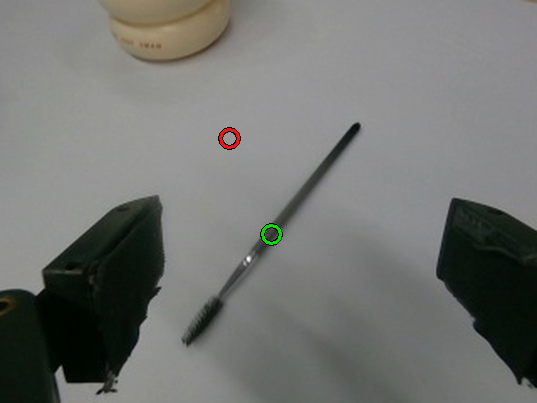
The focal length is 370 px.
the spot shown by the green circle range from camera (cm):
20.7
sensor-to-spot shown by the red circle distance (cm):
25.0
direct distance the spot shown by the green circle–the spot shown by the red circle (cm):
8.1
